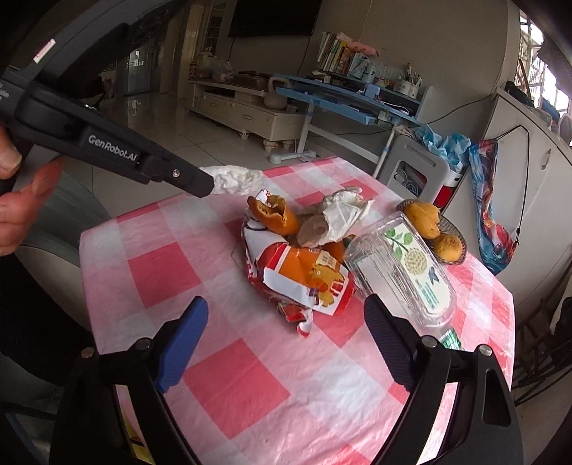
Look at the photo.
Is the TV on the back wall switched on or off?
The TV looks switched off, since its screen is dark.
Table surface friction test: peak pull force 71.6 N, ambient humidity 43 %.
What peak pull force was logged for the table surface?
The peak pull force logged for the table surface was 71.6 N.
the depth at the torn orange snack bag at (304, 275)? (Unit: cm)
17.6 cm
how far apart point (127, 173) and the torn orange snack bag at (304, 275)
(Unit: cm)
14.4 cm
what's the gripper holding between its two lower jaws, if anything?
nothing, the jaws are open
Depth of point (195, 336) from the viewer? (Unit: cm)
8.9 cm
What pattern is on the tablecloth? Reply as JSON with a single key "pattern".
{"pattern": "checkered"}
